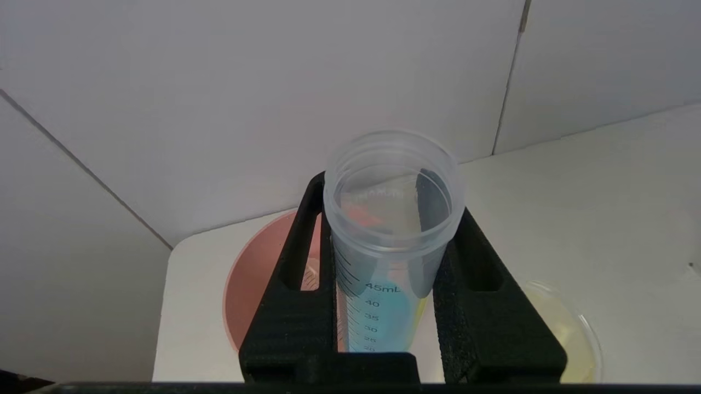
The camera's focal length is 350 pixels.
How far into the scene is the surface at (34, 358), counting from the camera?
23.0 inches
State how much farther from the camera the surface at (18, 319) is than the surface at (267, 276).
6.1 inches
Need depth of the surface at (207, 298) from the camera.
14.8 inches
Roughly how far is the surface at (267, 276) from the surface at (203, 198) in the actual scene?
4.7 inches
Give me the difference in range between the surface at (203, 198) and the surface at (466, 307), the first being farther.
12.0 inches
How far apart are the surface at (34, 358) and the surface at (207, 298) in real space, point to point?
18.0 inches
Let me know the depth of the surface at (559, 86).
14.2 inches
